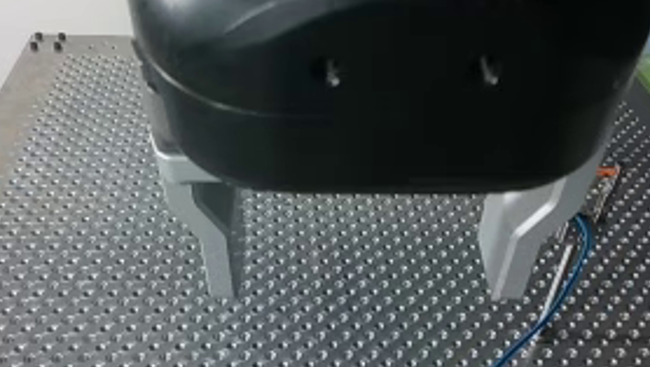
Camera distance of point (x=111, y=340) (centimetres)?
Approx. 54.3 centimetres
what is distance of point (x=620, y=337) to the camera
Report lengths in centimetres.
Approx. 57.9 centimetres
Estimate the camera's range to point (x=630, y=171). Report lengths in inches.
Approx. 31.0 inches
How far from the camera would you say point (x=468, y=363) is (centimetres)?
Approx. 54.6 centimetres
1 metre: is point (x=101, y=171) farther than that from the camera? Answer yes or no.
No
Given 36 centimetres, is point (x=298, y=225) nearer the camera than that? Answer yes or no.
No
